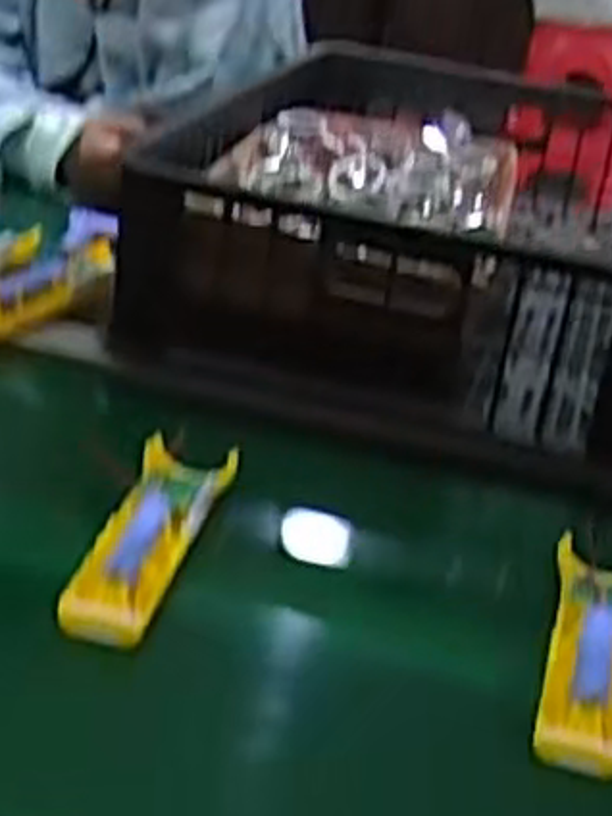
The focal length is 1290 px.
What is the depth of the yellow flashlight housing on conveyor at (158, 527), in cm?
68.9
